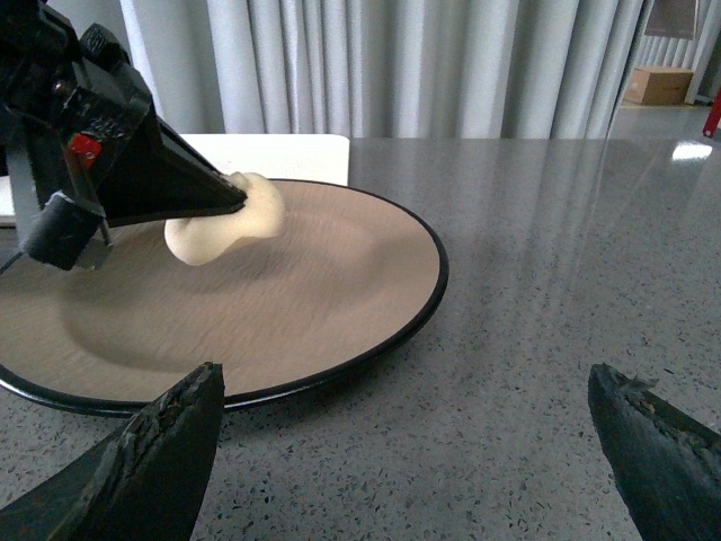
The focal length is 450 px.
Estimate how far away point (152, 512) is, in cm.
7.3
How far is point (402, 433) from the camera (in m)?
0.195
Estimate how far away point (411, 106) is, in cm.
64.1
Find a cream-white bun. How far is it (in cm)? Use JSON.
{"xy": [196, 241], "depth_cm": 23.0}
